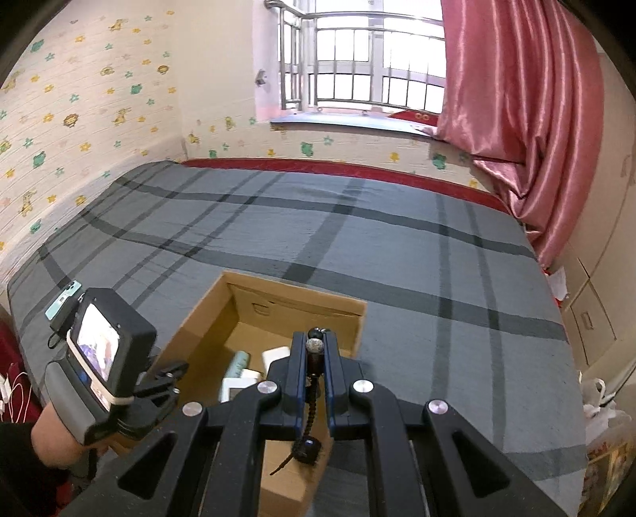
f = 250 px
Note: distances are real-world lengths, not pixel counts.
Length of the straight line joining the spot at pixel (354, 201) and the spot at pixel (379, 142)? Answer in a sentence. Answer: The spot at pixel (379, 142) lies at a distance from the spot at pixel (354, 201) of about 57.7 cm.
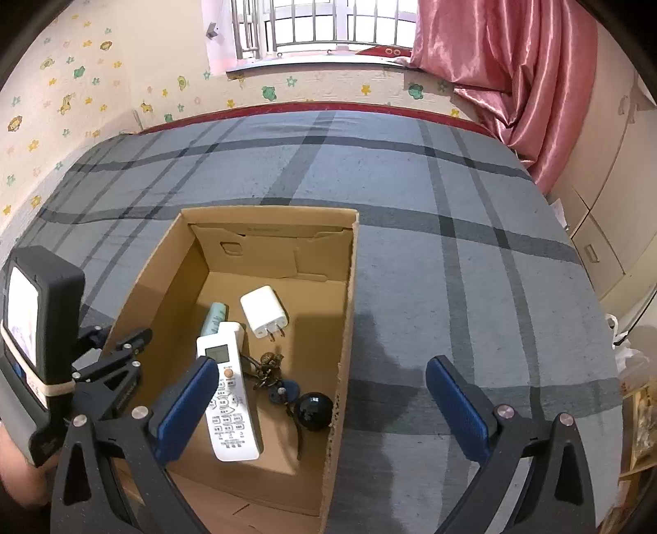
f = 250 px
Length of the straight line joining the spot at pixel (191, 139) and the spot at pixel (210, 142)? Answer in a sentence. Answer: The spot at pixel (210, 142) lies at a distance from the spot at pixel (191, 139) of about 13.0 cm.
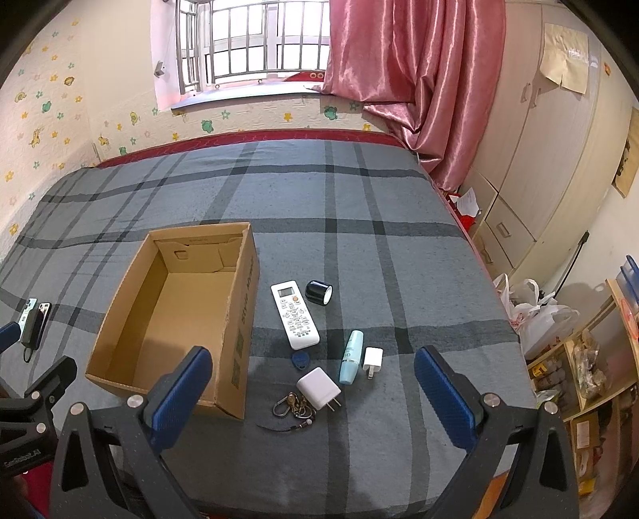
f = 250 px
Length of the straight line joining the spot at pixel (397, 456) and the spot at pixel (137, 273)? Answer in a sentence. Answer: The spot at pixel (137, 273) lies at a distance from the spot at pixel (397, 456) of about 50.7 cm.
